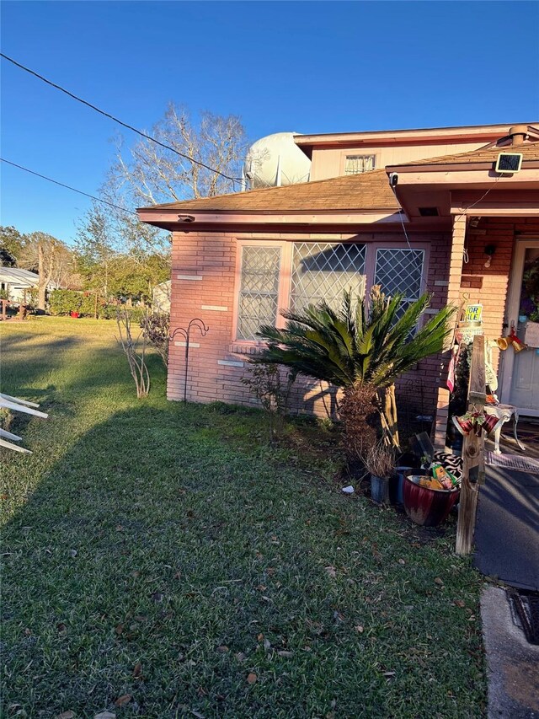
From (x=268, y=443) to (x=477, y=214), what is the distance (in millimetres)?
3549

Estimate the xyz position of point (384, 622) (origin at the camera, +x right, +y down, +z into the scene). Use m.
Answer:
(0.65, 1.49, 2.66)

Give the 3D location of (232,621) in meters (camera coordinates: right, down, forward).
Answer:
(-0.21, 1.44, 2.59)

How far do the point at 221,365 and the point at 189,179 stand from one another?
19742mm

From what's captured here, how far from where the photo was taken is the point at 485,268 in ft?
20.5

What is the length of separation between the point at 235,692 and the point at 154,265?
24.4 m

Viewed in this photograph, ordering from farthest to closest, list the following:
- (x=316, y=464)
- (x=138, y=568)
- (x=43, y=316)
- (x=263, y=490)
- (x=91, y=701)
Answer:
(x=43, y=316)
(x=316, y=464)
(x=263, y=490)
(x=138, y=568)
(x=91, y=701)

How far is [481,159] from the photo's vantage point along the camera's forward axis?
4648mm

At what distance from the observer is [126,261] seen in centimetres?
2609

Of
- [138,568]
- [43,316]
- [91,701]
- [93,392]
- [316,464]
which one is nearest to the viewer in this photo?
[91,701]

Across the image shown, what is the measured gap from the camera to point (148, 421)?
6727 millimetres

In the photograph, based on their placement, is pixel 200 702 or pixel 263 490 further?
pixel 263 490

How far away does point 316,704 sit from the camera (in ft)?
6.84

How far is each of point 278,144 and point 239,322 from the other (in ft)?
29.8

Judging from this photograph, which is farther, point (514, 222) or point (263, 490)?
point (514, 222)

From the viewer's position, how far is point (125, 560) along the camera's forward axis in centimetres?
315

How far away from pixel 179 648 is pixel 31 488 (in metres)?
2.56

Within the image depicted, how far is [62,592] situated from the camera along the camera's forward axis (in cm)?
278

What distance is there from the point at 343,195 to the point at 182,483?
5.02 meters

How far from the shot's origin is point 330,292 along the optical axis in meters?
7.27

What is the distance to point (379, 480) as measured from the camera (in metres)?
4.39

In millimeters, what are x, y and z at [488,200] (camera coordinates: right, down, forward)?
(2275, -1657, 4898)

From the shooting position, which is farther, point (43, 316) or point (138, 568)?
point (43, 316)
